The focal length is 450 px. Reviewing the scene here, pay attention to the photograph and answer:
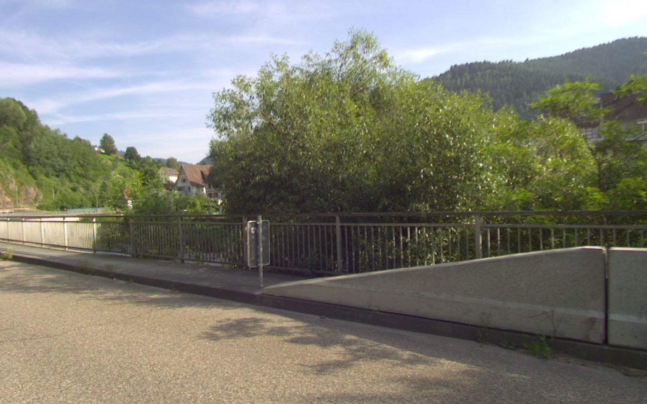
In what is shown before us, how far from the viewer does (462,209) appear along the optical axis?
26.1 ft

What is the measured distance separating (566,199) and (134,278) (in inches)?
324

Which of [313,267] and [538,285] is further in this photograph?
[313,267]

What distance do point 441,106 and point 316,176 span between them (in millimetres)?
2615

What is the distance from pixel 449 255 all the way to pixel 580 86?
11.1 ft

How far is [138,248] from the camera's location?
42.4 feet

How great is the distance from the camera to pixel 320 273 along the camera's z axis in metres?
8.34

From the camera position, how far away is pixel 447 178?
8088 millimetres

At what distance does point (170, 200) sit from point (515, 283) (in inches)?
394

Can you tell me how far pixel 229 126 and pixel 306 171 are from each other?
2.23m

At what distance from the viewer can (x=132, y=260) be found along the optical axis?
12185 mm

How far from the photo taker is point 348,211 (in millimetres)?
9144

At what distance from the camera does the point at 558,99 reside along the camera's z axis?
584 centimetres

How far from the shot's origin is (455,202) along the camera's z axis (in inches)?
299

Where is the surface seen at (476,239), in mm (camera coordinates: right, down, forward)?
(2557, 617, 7899)

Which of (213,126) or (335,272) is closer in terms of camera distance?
(335,272)

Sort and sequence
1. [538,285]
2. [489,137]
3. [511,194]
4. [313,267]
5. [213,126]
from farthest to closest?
[213,126], [313,267], [489,137], [511,194], [538,285]

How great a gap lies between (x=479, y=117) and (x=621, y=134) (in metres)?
2.29

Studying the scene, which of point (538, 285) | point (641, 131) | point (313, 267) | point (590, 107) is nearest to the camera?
point (538, 285)

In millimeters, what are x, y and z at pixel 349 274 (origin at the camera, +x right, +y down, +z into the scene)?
(440, 1255, 8059)

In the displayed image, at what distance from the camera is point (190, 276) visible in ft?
29.9

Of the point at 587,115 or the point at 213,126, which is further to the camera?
the point at 213,126

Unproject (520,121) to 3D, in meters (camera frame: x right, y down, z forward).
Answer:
(2.51, -1.00, 6.11)
